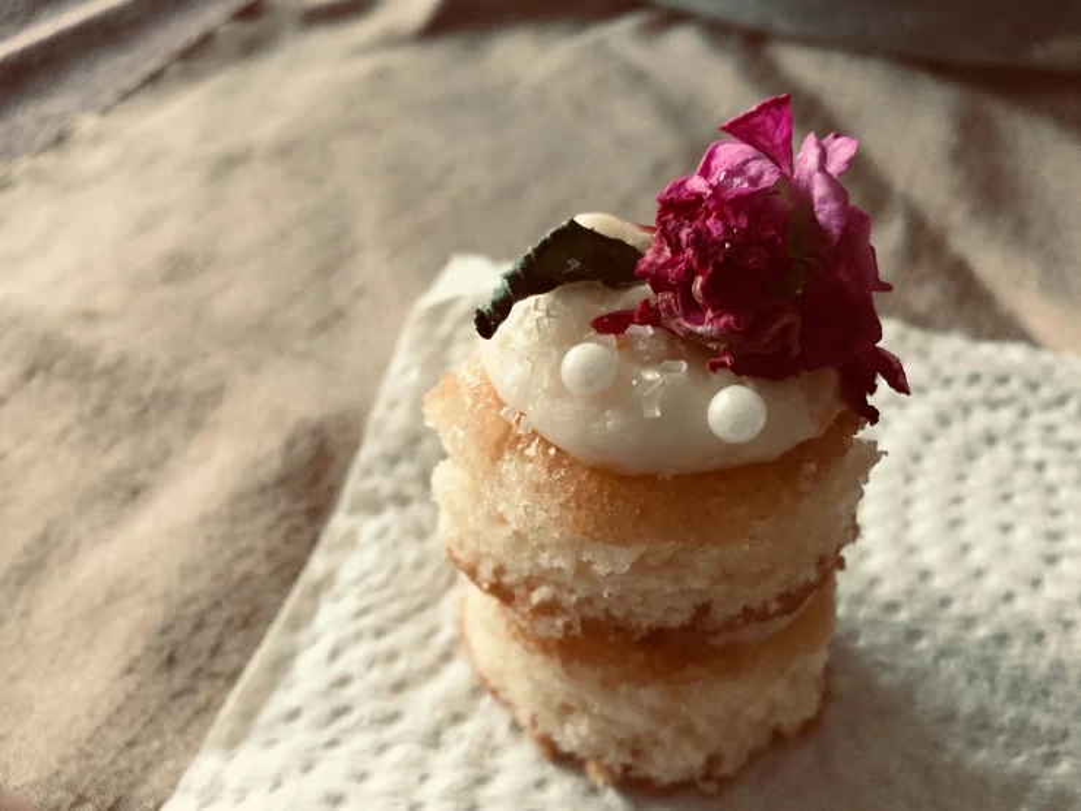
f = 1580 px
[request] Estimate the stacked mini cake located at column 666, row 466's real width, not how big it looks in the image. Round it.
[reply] Maybe 4 centimetres.
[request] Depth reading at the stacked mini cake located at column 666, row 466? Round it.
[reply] Maybe 13 centimetres.
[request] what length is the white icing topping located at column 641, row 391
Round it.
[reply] Looks like 3 centimetres.
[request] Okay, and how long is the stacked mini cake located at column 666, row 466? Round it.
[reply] around 6 centimetres
